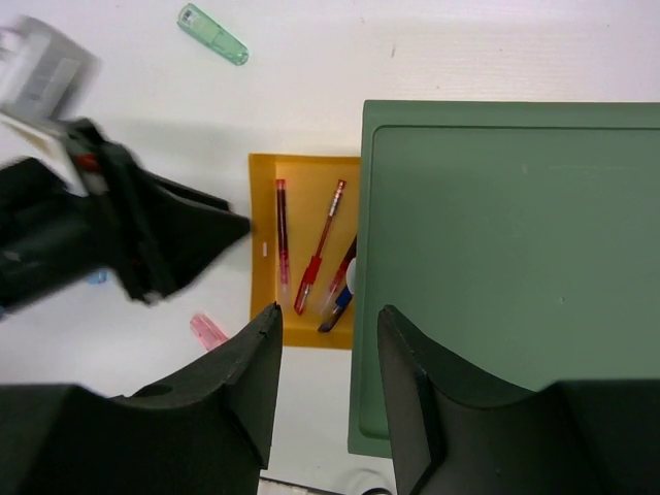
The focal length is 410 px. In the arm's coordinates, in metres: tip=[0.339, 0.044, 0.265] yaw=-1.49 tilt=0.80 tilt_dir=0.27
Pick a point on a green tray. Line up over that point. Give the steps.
Green tray: pixel (509, 222)
Going straight down, the gripper lands at: (354, 286)
Offset right in the picture ~ 0.077 m
Offset up in the picture ~ 0.033 m
Picture right, in the arm's axes = (cos(yaw), sin(yaw)) = (cos(-1.49), sin(-1.49)) = (0.081, -0.997)
Picture up, in the arm's axes = (-sin(yaw), cos(yaw)) = (0.997, 0.081)
Move = offset right * picture right + offset up * picture up = 0.077 * (0.081, -0.997) + 0.033 * (0.997, 0.081) = (0.039, -0.074) m
Target = tip + move = (0.339, 0.044) + (0.039, -0.074) = (0.378, -0.030) m
Distance to move = sqrt(0.039**2 + (-0.074)**2) = 0.084 m
Lined up before the move (within 0.02 m)? 0.084 >= 0.02, so no
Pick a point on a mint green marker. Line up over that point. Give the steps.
Mint green marker: pixel (193, 21)
Going straight down, the gripper lands at: (354, 286)
Offset right in the picture ~ -0.197 m
Offset up in the picture ~ 0.245 m
Picture right, in the arm's axes = (cos(yaw), sin(yaw)) = (cos(-1.49), sin(-1.49)) = (0.081, -0.997)
Picture up, in the arm's axes = (-sin(yaw), cos(yaw)) = (0.997, 0.081)
Move = offset right * picture right + offset up * picture up = -0.197 * (0.081, -0.997) + 0.245 * (0.997, 0.081) = (0.228, 0.216) m
Target = tip + move = (0.339, 0.044) + (0.228, 0.216) = (0.567, 0.260) m
Distance to move = sqrt(0.228**2 + 0.216**2) = 0.314 m
Lined up before the move (within 0.02 m)? 0.314 >= 0.02, so no
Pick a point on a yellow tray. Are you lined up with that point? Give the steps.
Yellow tray: pixel (312, 175)
Going straight down, the gripper lands at: (354, 286)
Offset right in the picture ~ -0.074 m
Offset up in the picture ~ 0.082 m
Picture right, in the arm's axes = (cos(yaw), sin(yaw)) = (cos(-1.49), sin(-1.49)) = (0.081, -0.997)
Picture up, in the arm's axes = (-sin(yaw), cos(yaw)) = (0.997, 0.081)
Move = offset right * picture right + offset up * picture up = -0.074 * (0.081, -0.997) + 0.082 * (0.997, 0.081) = (0.076, 0.080) m
Target = tip + move = (0.339, 0.044) + (0.076, 0.080) = (0.415, 0.124) m
Distance to move = sqrt(0.076**2 + 0.080**2) = 0.110 m
Lined up (within 0.02 m)? 0.110 >= 0.02, so no
